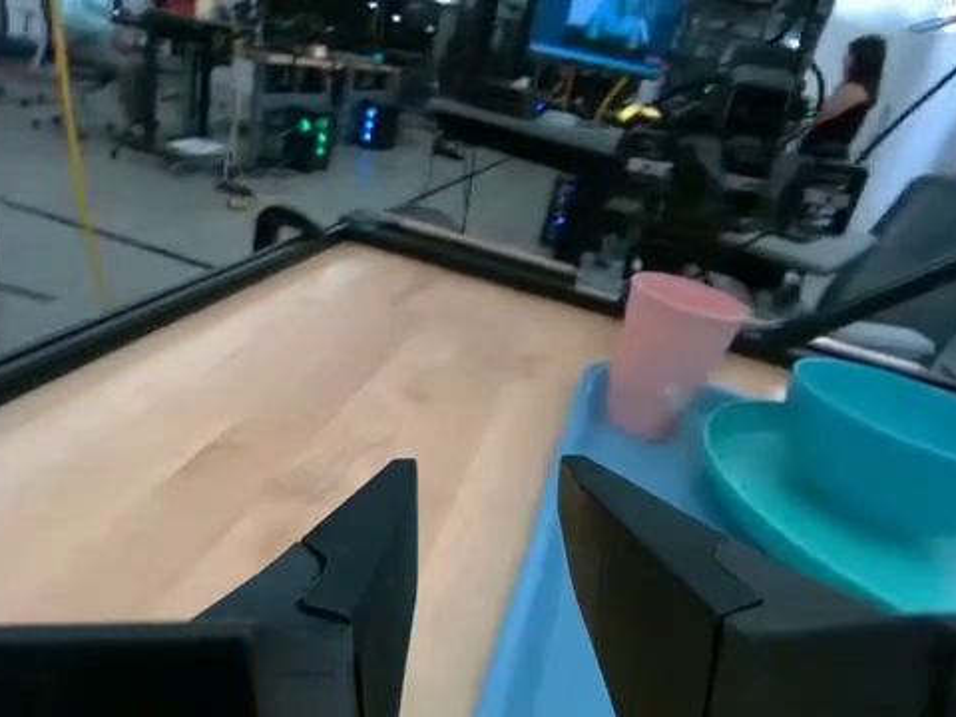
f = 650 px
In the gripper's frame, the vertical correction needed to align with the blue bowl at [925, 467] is 119 millimetres down.
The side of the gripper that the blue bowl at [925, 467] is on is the right.
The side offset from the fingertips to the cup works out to 161 millimetres right.
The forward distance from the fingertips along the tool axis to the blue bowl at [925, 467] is 218 millimetres.
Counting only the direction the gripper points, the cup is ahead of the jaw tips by 317 millimetres.
